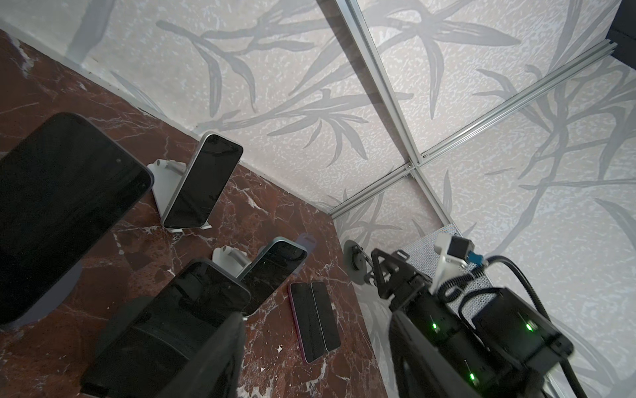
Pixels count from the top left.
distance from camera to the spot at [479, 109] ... 28.2 in
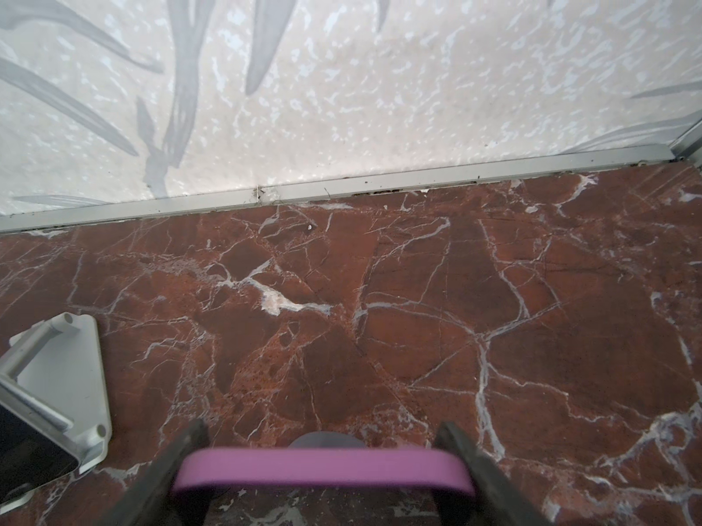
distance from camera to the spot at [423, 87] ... 10.8 in
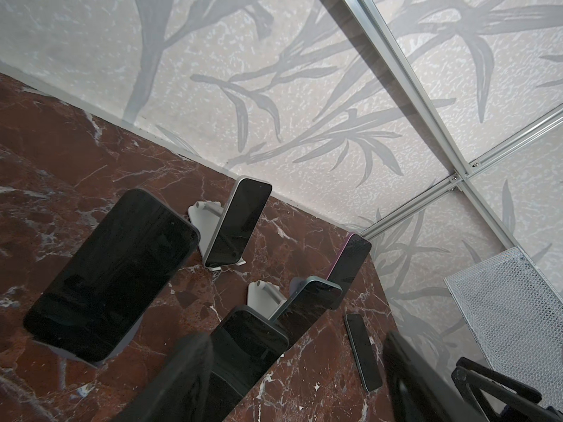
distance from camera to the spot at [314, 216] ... 29.0 in
